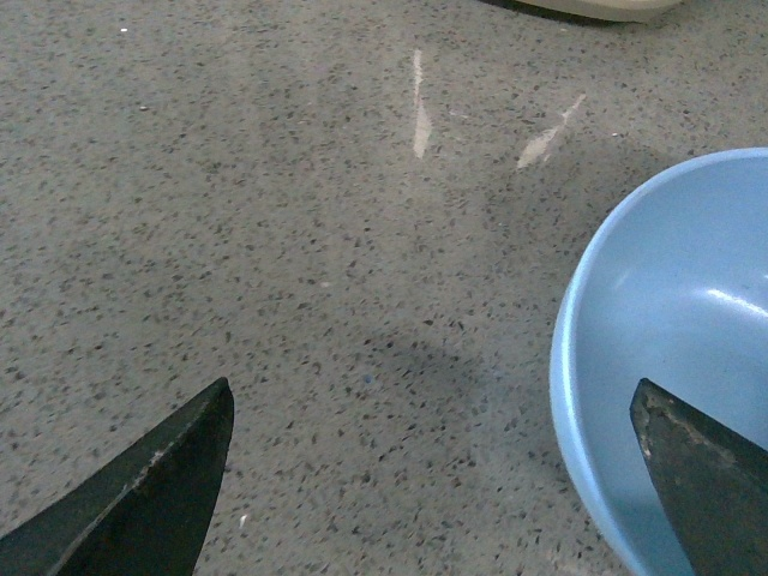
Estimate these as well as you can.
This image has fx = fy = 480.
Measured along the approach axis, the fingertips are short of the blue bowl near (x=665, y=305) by 65 millimetres.
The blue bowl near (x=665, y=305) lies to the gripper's right.
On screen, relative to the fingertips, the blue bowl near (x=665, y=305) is higher.
